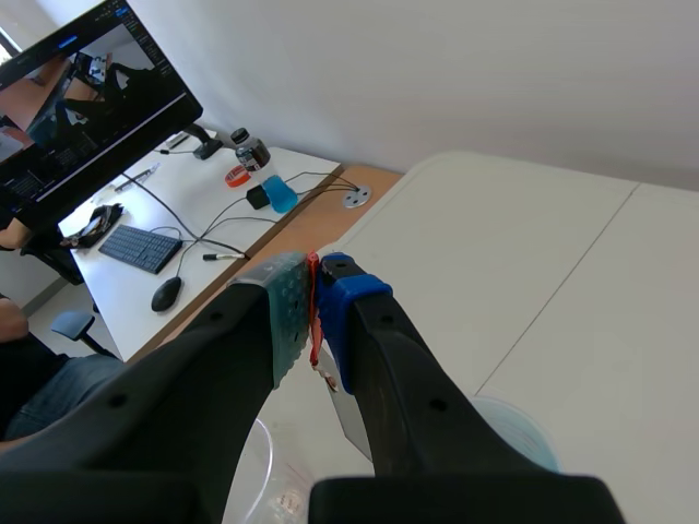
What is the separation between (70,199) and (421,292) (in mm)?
1183

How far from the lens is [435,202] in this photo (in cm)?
53.7

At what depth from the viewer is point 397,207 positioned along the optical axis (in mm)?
559

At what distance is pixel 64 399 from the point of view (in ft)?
3.783

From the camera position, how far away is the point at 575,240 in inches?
16.59

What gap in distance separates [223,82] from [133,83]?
257 millimetres

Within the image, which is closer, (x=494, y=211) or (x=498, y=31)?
(x=494, y=211)

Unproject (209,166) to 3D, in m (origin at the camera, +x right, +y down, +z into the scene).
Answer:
(-0.506, -0.320, 1.471)

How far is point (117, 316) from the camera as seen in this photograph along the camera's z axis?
3.481 ft

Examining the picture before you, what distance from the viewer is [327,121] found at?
106.6 centimetres

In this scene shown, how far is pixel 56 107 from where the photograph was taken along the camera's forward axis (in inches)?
44.23

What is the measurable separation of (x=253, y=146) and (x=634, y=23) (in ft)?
2.376

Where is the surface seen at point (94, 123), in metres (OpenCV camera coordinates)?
(-0.731, -0.379, 1.180)

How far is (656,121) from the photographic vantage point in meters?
0.511

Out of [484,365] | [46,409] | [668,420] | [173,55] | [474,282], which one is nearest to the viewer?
[668,420]

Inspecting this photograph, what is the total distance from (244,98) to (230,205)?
364mm

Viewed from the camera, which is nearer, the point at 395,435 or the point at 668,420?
the point at 395,435
